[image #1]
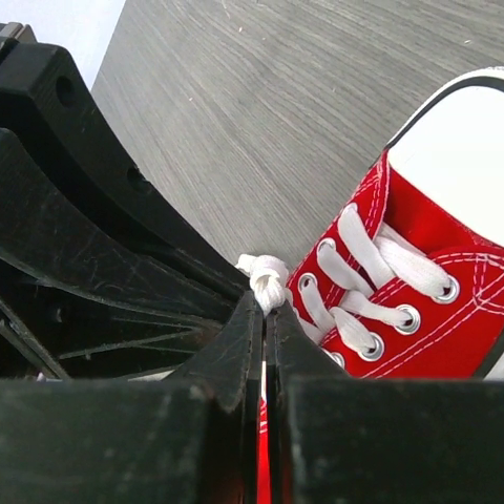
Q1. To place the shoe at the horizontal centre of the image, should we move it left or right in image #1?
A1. left

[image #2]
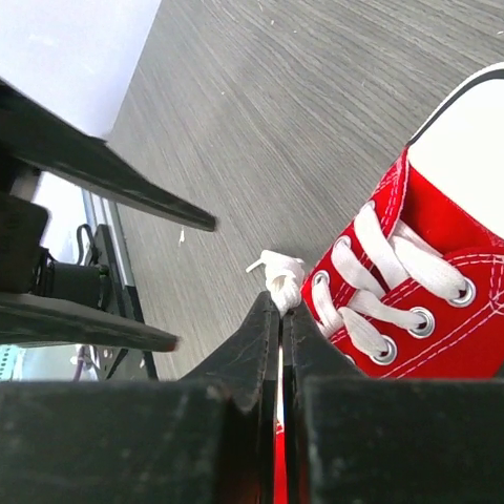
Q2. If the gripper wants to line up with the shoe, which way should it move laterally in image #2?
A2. right

